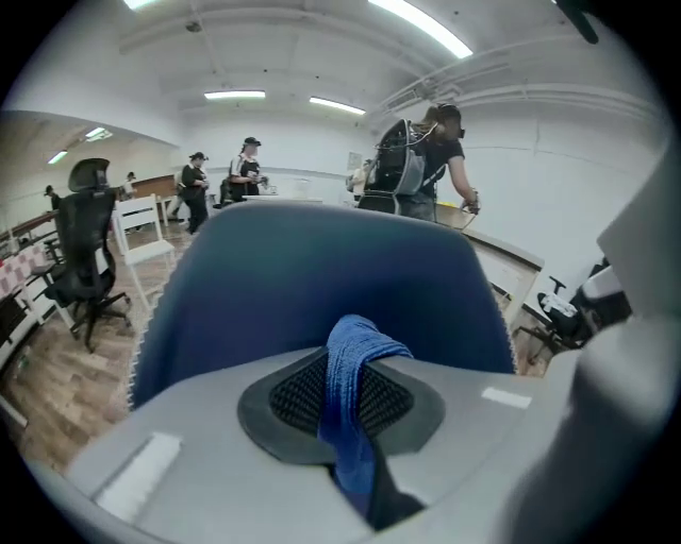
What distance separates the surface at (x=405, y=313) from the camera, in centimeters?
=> 14 cm
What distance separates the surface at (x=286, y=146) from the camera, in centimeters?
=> 381 cm
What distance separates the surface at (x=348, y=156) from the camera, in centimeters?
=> 448 cm
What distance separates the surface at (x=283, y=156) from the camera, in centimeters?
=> 395 cm
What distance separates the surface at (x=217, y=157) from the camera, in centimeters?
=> 327 cm
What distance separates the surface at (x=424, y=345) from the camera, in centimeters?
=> 14 cm
